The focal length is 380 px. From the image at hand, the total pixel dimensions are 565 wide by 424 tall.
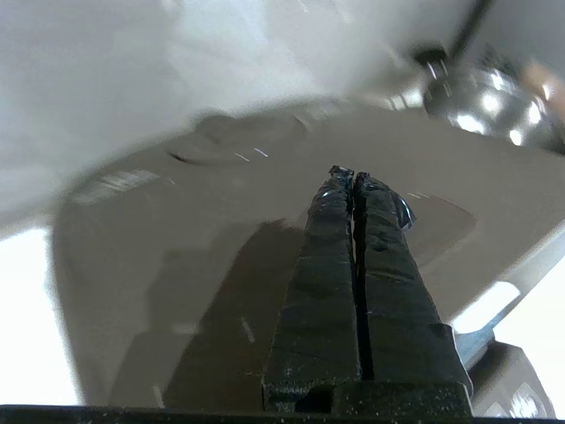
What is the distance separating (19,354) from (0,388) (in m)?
0.032

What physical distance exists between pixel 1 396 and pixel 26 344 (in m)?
0.048

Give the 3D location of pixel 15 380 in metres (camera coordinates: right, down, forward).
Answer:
(-0.257, 0.163, 0.387)

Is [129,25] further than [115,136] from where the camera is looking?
No

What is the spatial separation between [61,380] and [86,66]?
0.308 meters

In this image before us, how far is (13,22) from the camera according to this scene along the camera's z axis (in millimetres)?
325

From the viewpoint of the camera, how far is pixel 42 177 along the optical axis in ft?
1.476

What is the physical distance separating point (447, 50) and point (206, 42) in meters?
0.526

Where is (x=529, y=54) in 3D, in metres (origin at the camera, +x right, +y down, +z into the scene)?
(0.414, -0.263, 0.606)

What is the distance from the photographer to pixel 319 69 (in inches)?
23.56

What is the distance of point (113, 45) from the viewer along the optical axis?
0.385 meters

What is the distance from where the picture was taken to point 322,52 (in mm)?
569

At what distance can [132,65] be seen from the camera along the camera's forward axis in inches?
16.17

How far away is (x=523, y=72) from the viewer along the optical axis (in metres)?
0.626

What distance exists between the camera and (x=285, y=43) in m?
0.513

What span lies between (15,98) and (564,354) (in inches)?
28.15

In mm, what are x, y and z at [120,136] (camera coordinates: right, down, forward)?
(-191, -89, 471)

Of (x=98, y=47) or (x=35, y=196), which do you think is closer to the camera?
(x=98, y=47)

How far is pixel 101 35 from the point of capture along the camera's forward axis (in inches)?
14.62

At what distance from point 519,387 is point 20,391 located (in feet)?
1.442
